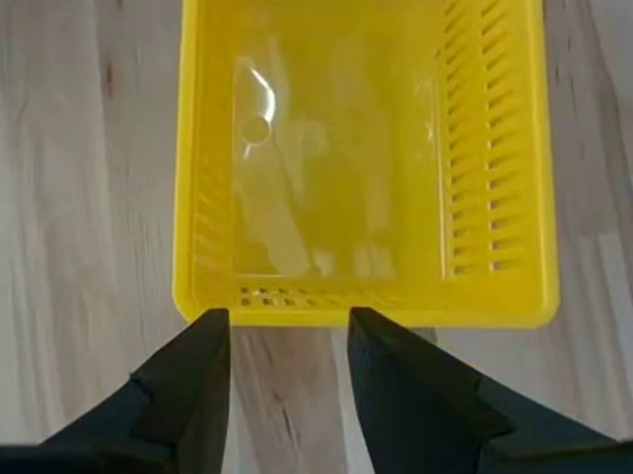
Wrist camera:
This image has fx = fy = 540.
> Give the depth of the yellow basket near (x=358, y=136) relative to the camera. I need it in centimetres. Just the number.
24.0
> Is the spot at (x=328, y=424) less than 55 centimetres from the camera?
Yes.
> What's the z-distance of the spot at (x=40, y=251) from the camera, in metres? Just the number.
0.214
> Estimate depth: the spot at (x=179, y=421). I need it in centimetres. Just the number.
6.1
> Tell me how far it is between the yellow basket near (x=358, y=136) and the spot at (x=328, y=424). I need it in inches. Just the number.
4.8
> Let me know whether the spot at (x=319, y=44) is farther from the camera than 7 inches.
Yes.
